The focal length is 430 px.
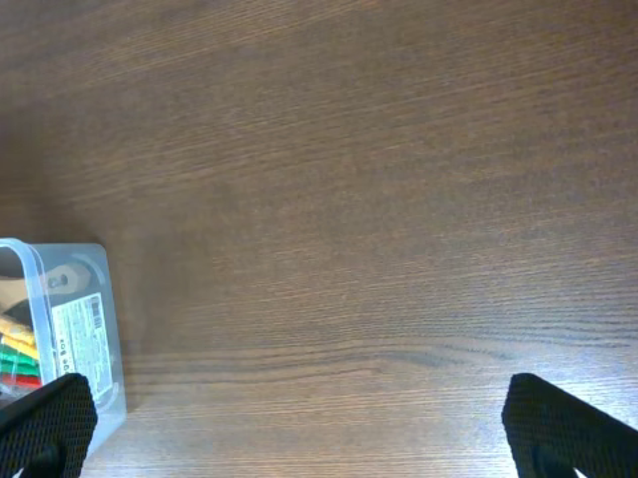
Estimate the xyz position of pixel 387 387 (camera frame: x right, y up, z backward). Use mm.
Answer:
(53, -116, -341)

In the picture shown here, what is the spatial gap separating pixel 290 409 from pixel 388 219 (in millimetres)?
174

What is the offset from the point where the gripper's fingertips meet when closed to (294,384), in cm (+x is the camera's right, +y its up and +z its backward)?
(-1.5, -8.4, -25.7)

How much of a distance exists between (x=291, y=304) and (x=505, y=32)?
25.6cm

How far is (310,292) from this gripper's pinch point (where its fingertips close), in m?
0.251

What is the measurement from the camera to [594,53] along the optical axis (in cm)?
30.5

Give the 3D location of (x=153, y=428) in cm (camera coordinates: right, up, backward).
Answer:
(-14.7, -16.8, -37.4)

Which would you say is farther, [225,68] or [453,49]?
[225,68]

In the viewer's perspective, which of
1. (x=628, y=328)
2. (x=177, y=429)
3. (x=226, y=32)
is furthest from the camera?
(x=177, y=429)

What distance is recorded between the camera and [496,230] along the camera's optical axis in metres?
0.322

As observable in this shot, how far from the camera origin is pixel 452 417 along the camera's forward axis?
0.335 m

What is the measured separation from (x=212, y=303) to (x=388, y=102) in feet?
0.701

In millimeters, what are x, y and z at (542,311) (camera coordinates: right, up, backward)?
(162, -53, -321)

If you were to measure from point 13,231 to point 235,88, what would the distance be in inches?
9.77

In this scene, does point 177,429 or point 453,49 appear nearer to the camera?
point 453,49

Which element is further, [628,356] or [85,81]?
[85,81]

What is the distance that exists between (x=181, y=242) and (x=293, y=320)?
11.5 cm

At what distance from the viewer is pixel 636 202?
30.8 centimetres

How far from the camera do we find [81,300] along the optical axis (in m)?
0.319

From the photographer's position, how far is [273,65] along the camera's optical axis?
338 millimetres

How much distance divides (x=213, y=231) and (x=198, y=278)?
0.042 meters

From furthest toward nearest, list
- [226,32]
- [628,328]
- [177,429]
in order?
[177,429]
[226,32]
[628,328]

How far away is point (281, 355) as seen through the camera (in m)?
0.352

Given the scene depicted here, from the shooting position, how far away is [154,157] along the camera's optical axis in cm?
35.8

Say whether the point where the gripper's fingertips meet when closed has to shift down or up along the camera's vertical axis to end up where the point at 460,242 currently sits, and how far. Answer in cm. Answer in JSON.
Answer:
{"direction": "up", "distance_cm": 3.2}

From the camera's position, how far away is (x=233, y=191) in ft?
1.146

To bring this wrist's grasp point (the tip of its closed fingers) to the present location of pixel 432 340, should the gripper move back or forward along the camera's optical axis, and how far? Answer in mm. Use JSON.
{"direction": "forward", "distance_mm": 239}
